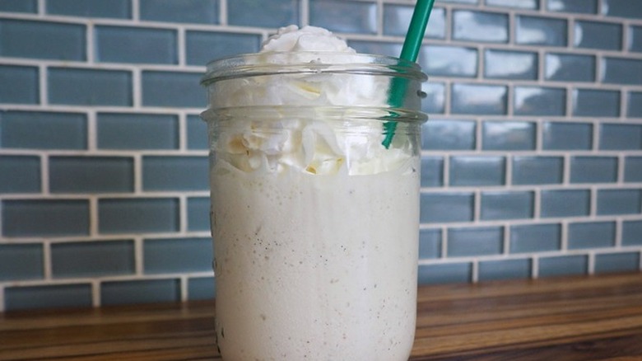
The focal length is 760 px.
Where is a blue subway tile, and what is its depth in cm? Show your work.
Location: (48, 297)
Edge pixels: (4, 299), (90, 294)
Span in pixels = sqrt((90 - 4)^2 + (299 - 294)^2) = 86 px
Physical span: about 4.9 cm
Distance = focal length * physical span / span in pixels = 760 * 4.9 / 86 = 43.3 cm
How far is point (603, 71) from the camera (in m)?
0.525
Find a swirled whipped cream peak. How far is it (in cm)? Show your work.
Location: (305, 110)
Edge pixels: (210, 93), (406, 149)
Span in pixels = sqrt((406 - 210)^2 + (149 - 93)^2) = 204 px
Physical span: about 7.7 cm
Distance = focal length * physical span / span in pixels = 760 * 7.7 / 204 = 28.7 cm
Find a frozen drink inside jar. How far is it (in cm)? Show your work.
Location: (314, 201)
Edge pixels: (309, 28), (318, 359)
Span in pixels = sqrt((318 - 309)^2 + (359 - 28)^2) = 331 px
Physical span: about 12.8 cm
Distance = focal length * physical span / span in pixels = 760 * 12.8 / 331 = 29.4 cm
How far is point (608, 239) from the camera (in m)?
0.538
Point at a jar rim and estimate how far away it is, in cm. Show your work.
Location: (309, 66)
Edge pixels: (207, 66), (418, 64)
Span in pixels = sqrt((418 - 207)^2 + (66 - 64)^2) = 211 px
Physical span: about 8.1 cm
Distance = focal length * physical span / span in pixels = 760 * 8.1 / 211 = 29.2 cm
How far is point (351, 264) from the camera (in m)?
0.293
